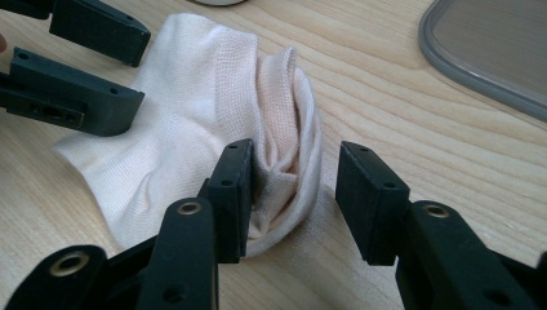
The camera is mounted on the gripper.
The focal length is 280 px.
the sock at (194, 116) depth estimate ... 10 cm.
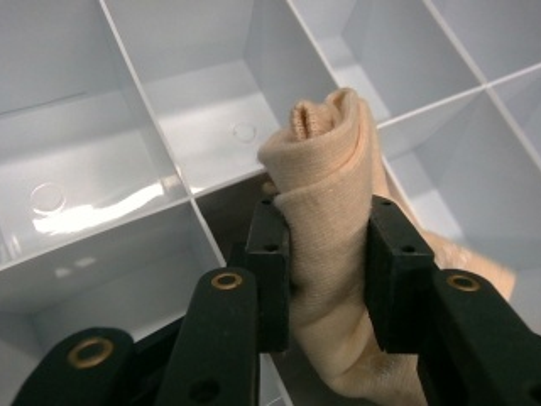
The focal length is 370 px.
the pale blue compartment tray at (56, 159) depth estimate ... 15 cm.
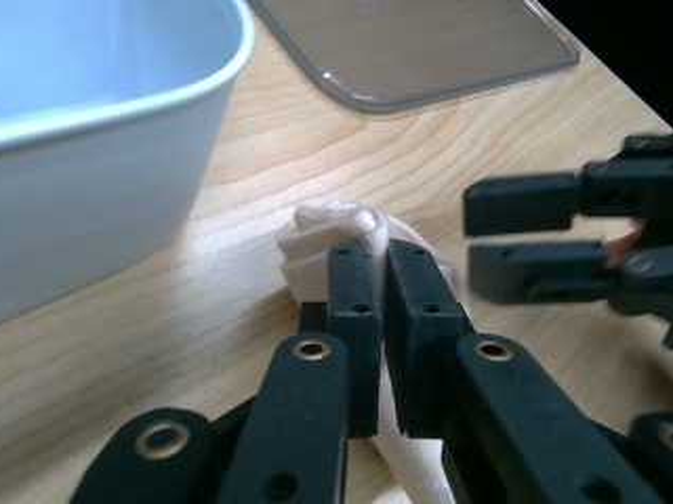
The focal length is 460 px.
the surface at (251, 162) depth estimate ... 20 cm.
